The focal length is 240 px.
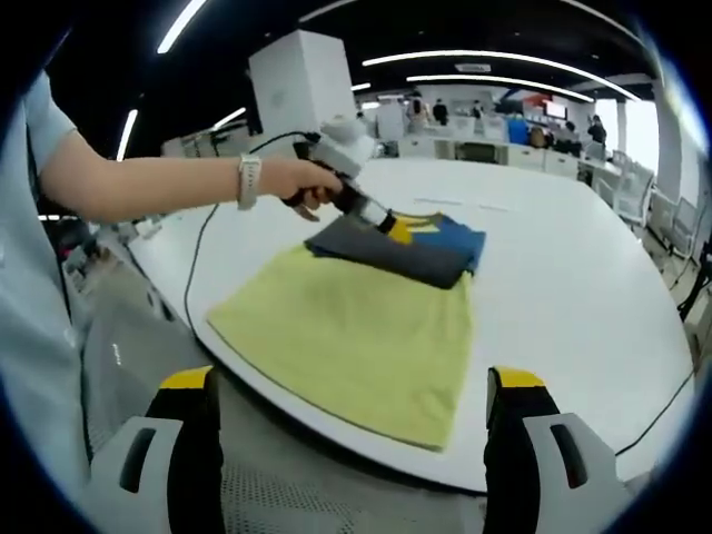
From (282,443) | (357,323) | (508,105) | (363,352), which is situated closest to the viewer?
(282,443)

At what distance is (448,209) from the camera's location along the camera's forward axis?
0.53m

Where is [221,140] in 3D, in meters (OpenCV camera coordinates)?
(-3.576, -3.494, 5.117)

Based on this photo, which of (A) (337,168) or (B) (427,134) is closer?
(A) (337,168)

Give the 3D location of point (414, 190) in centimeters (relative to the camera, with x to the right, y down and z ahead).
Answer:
(19.1, -23.3, 67.6)

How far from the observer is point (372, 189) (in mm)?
740

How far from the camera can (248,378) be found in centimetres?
23.7

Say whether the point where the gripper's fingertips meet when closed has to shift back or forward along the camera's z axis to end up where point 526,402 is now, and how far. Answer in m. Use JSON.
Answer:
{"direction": "back", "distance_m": 0.068}

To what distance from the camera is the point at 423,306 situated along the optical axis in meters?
0.29

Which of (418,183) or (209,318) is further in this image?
(418,183)

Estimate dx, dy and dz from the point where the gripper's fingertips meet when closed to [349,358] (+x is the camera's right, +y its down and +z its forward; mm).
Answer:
(-13, 45, 117)

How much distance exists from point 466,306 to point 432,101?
7298mm

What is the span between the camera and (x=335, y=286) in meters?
0.35

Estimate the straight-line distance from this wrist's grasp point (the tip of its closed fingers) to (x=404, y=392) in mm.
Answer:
105

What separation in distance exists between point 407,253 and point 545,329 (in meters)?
0.25

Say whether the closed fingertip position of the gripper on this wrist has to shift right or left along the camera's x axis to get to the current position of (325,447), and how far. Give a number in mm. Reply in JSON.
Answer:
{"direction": "left", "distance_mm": 36}

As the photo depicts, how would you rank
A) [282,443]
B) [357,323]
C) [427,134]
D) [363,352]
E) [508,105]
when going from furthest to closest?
1. [508,105]
2. [427,134]
3. [357,323]
4. [363,352]
5. [282,443]

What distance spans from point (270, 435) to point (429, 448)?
153mm

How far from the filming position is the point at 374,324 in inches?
11.03

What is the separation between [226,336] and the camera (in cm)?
29.6

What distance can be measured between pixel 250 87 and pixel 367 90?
4095 millimetres

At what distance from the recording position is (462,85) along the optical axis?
15.534 feet

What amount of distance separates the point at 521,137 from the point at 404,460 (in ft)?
8.63

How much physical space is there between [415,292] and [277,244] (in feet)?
1.10

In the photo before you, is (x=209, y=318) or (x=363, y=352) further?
(x=209, y=318)

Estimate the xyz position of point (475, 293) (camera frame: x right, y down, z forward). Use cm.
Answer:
(16.9, 3.5, 29.0)

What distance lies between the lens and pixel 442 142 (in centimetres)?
229.9
